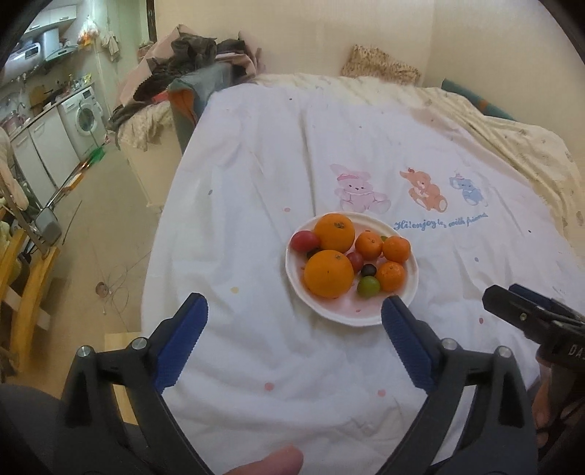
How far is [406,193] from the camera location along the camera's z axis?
433mm

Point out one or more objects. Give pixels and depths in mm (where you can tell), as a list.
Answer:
- small mandarin (391,276): 284 mm
- white plate (411,288): 279 mm
- large orange (328,273): 265 mm
- red cherry tomato (354,260)
- white bedsheet (256,175): 435 mm
- green fruit (367,285): 285 mm

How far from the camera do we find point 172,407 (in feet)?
0.557

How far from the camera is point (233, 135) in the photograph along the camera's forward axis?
463mm

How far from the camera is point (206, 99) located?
1.463 feet

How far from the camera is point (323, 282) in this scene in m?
0.267

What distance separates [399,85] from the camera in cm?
105.5

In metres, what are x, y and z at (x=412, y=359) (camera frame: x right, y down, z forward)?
(0.046, 0.049, 0.069)

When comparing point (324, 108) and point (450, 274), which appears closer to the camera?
point (450, 274)

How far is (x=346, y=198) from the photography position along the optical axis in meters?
0.420

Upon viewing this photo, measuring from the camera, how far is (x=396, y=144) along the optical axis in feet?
1.857

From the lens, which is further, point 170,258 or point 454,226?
point 454,226

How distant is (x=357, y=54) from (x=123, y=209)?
1873 mm

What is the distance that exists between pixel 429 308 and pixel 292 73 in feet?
5.328

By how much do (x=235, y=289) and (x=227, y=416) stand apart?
156mm

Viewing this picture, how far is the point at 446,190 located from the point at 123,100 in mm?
1162

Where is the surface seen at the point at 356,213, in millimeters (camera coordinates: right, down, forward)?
(107, -35, 372)

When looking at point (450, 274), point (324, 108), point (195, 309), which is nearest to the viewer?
point (195, 309)
